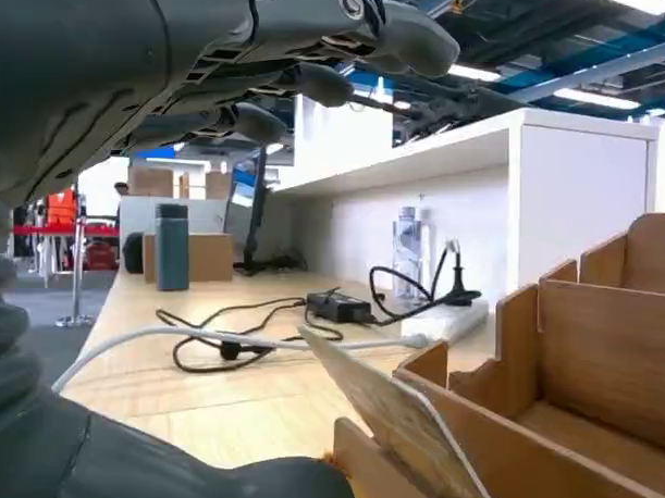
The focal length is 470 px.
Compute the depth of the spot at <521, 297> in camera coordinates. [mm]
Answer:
Somewhere near 204 mm.
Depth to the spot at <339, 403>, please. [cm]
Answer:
38.4 cm or so.
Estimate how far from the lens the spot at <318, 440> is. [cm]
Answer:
Close to 31.3 cm.
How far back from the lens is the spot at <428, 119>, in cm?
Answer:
It's roughly 64.7 cm from the lens.
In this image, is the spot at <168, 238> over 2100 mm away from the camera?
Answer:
No.
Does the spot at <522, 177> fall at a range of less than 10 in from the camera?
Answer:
No.
